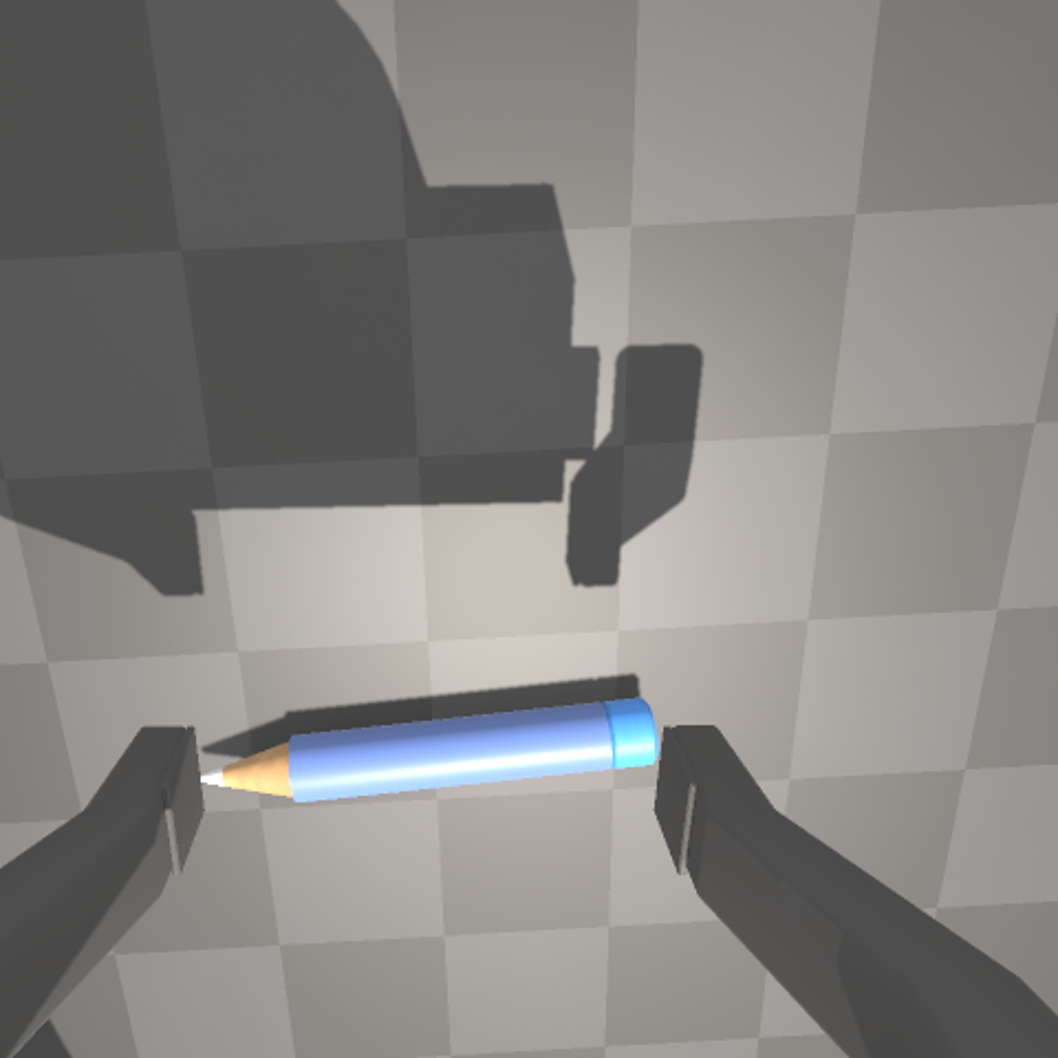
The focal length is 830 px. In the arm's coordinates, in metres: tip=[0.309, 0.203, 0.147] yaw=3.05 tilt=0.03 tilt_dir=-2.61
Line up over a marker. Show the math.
Marker: pixel (450, 752)
Where the gripper would land: (422, 633)
Gap right in the picture ~ 0.006 m
Gap up in the picture ~ -0.025 m
Picture right, in the arm's axes = (cos(yaw), sin(yaw)) = (cos(3.05), sin(3.05)) = (-0.996, 0.091)
Picture up, in the arm's axes = (-sin(yaw), cos(yaw)) = (-0.091, -0.996)
Move = gap right * picture right + gap up * picture up = 0.006 * (-0.996, 0.091) + (-0.025) * (-0.091, -0.996) = (-0.004, 0.025) m
Target = tip + move = (0.309, 0.203) + (-0.004, 0.025) = (0.305, 0.228) m
Length of the move = sqrt((-0.004)**2 + 0.025**2) = 0.025 m
Already lined up (within 0.02 m)? 0.025 >= 0.02, so no
